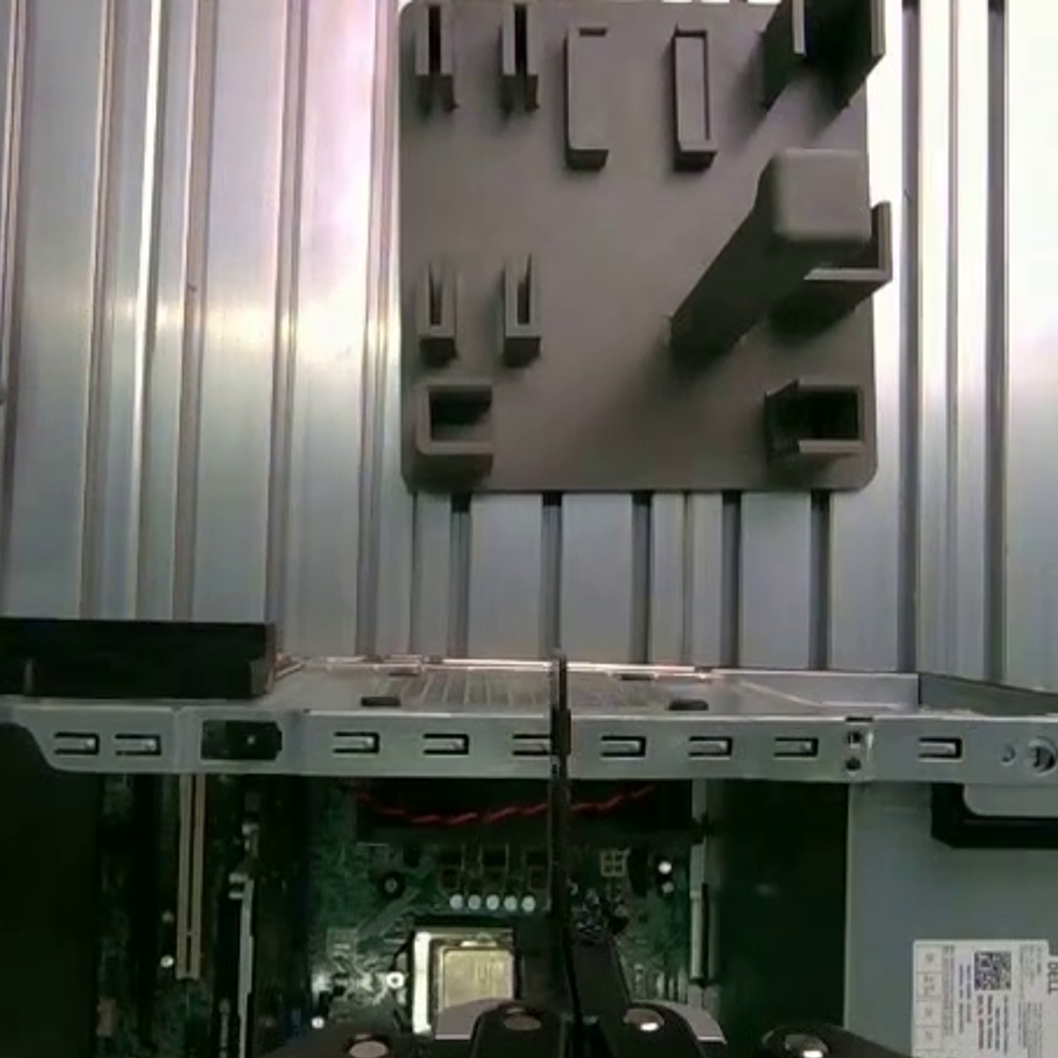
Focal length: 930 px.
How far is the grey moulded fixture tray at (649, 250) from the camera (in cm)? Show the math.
True span ≈ 20.1 cm
Edge pixels: (401, 245), (891, 245)
Apparent span = 891 - 401 = 490 px
Distance from the camera = focal length · true span / apparent span = 930 · 20.1 / 490 = 38.1 cm
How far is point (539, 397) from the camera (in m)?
0.397
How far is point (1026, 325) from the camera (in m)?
0.411
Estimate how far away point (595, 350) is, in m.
0.399
